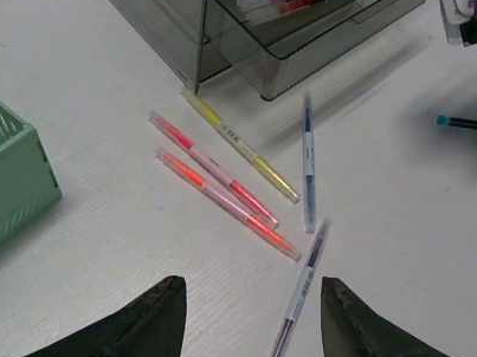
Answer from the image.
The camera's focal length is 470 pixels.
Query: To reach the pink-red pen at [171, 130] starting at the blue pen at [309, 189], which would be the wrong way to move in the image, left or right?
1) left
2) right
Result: 2
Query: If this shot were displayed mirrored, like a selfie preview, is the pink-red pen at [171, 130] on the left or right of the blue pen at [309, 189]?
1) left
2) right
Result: 2
